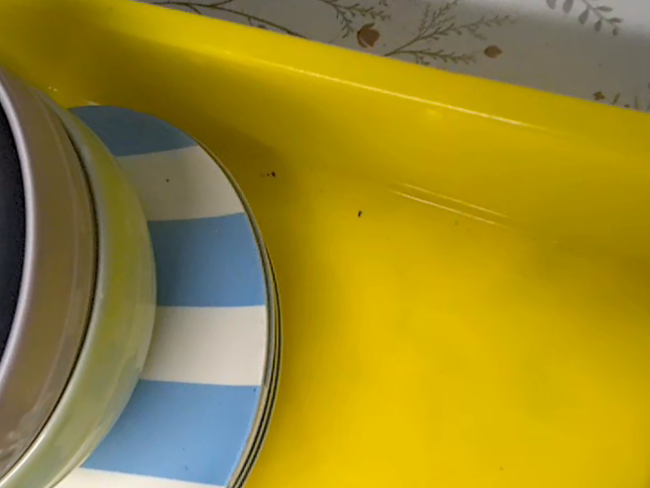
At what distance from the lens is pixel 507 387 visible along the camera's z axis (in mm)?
266

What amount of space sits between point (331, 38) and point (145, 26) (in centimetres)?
11.5

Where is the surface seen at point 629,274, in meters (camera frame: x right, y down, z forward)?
(0.114, 0.011, 0.264)

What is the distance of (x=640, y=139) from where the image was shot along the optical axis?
18.6cm

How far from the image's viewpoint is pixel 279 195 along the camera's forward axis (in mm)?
311

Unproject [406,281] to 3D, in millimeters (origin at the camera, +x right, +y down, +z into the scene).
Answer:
(33, 15, 286)

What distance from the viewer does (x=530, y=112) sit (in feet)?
0.637

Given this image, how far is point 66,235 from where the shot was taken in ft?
0.605

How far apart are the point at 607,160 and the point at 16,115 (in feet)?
0.534

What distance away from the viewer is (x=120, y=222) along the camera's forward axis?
0.214 m

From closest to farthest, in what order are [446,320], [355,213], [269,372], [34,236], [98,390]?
1. [34,236]
2. [98,390]
3. [269,372]
4. [446,320]
5. [355,213]

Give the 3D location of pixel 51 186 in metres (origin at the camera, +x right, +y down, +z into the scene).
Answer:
(-0.077, -0.015, 0.181)

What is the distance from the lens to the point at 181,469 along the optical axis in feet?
0.816

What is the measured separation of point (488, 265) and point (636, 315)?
0.183ft

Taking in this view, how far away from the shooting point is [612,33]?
29.3cm

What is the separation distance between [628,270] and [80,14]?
0.228 meters

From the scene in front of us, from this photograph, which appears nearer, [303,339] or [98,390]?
[98,390]

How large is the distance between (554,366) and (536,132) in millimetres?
105

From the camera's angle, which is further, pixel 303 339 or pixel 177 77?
pixel 303 339

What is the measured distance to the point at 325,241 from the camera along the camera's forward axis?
300 millimetres

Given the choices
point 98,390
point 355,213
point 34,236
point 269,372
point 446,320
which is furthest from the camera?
point 355,213

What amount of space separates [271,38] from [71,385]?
0.122m

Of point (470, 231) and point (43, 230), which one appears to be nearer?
point (43, 230)
